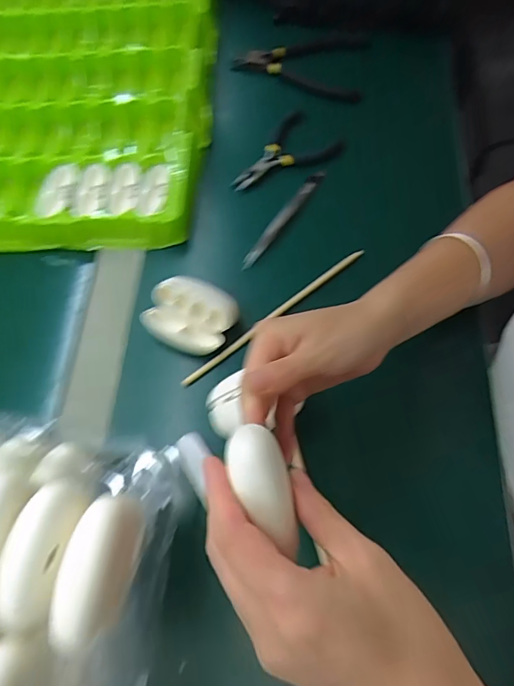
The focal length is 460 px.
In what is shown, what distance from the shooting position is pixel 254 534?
185 millimetres

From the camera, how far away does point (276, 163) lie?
1.467 ft

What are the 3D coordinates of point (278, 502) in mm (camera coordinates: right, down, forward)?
(9, 69, 197)

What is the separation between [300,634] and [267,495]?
0.171 ft

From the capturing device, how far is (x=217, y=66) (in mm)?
504

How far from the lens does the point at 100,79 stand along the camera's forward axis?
53.4cm

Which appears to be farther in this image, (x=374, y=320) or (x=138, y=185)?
(x=138, y=185)

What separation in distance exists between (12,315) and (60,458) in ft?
0.733

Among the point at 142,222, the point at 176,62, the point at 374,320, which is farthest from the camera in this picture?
the point at 176,62

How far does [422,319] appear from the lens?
317 mm

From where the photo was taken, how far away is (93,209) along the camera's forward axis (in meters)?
0.429

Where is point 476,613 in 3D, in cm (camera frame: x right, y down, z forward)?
(16.1, 20.0, 33.6)

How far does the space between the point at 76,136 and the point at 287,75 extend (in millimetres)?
241

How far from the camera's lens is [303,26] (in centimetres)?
52.5

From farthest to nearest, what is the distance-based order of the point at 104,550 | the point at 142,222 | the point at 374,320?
the point at 142,222 → the point at 374,320 → the point at 104,550

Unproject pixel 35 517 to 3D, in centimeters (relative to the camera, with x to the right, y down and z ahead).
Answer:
(-11.3, 8.9, 23.3)

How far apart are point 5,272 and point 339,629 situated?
0.415 m

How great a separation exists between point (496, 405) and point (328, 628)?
22.8 cm

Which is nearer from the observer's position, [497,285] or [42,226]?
[497,285]

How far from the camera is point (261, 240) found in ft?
1.376

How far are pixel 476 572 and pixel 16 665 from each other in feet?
1.022

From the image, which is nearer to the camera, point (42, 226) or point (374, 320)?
point (374, 320)

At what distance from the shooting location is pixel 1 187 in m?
0.458
